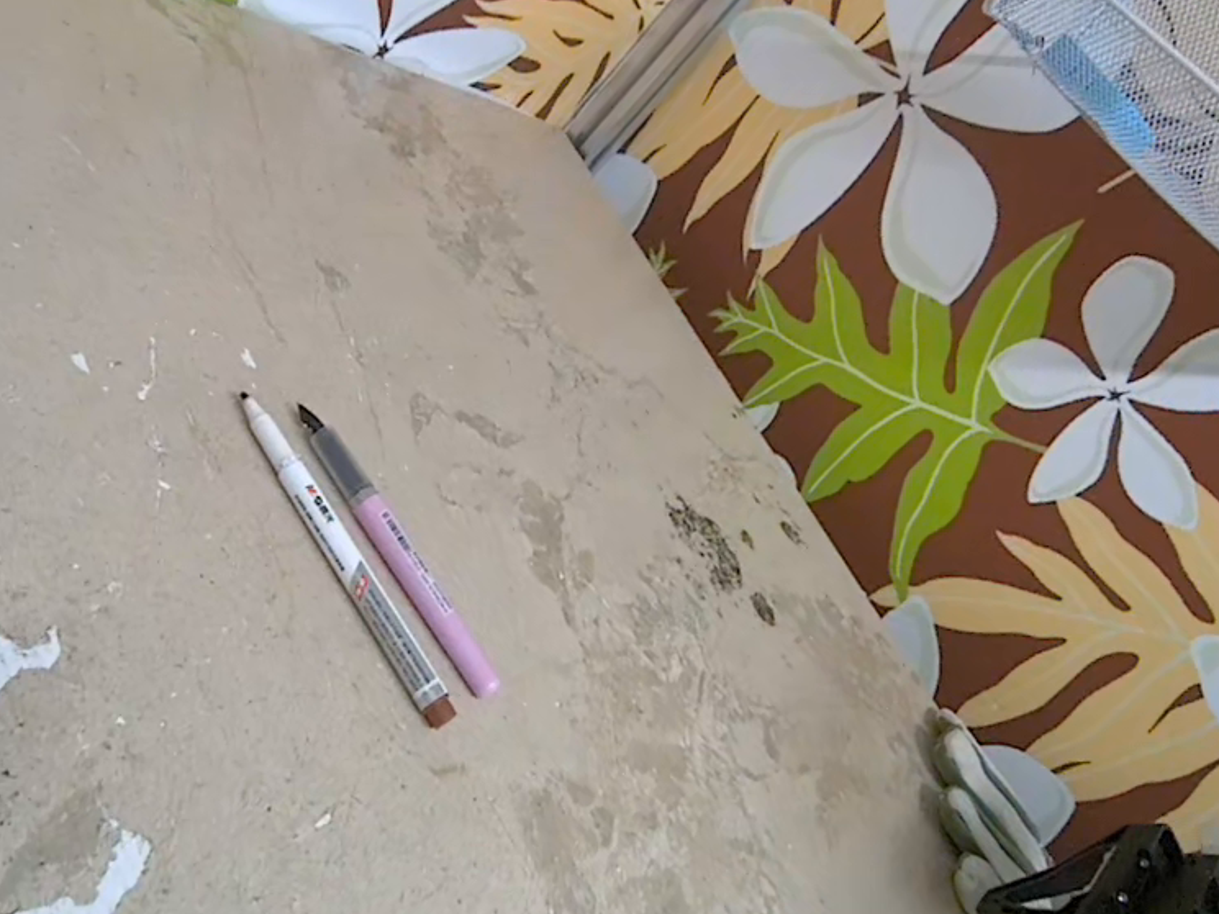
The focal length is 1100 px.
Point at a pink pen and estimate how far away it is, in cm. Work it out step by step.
Location: (361, 497)
Endpoints: (301, 407), (492, 693)
Size in pixels = √((492 − 301)² + (693 − 407)²) = 344 px
True size ≈ 12.1 cm
Distance from the camera = focal length × true size ÷ size in pixels = 1100 × 12.1 ÷ 344 = 38.7 cm
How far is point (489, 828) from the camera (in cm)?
36.3
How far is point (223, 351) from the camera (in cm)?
41.0
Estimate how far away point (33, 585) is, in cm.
30.0
